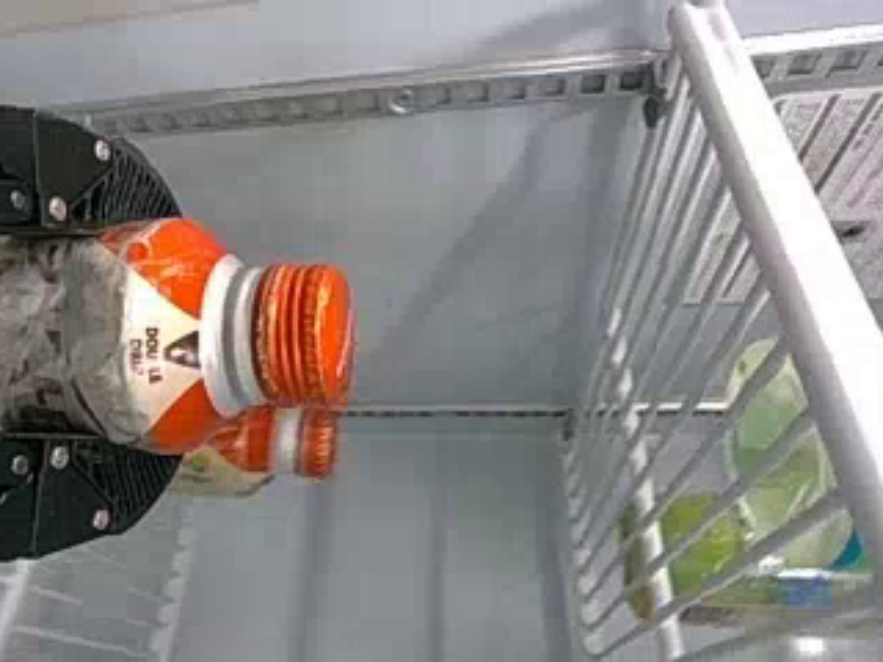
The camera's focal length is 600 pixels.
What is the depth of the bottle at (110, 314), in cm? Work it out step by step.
Real size ≈ 5.0 cm
Edge pixels: (110, 230), (110, 439)
Apparent size = 439 - 230 = 209 px
Distance = focal length × real size / apparent size = 600 × 5.0 / 209 = 14.4 cm
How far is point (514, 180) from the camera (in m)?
0.266
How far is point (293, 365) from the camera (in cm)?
14.2
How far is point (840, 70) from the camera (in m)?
0.211
